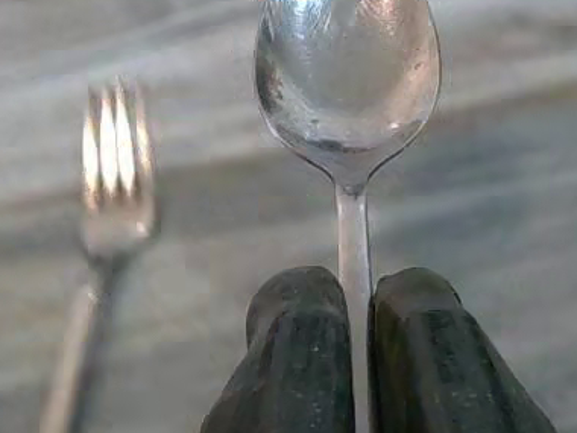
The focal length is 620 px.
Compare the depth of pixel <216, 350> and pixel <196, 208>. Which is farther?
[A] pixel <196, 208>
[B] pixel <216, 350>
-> [A]
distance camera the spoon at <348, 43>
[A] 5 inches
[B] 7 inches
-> [A]
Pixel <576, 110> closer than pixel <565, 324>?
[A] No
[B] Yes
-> [A]
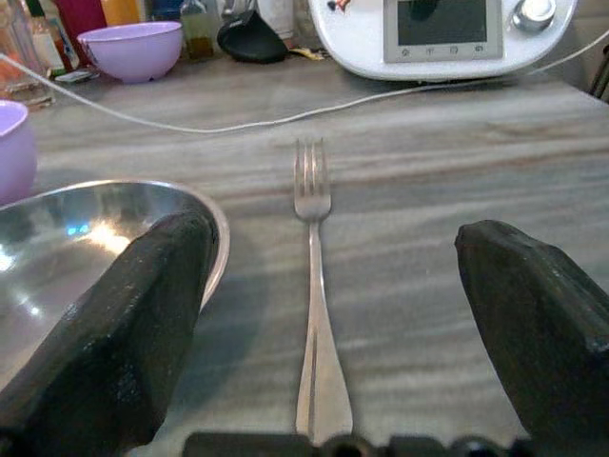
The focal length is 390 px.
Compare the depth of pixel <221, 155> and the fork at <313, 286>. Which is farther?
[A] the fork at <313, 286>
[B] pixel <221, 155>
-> [B]
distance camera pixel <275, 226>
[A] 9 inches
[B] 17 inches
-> [A]
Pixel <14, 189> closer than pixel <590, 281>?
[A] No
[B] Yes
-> [A]
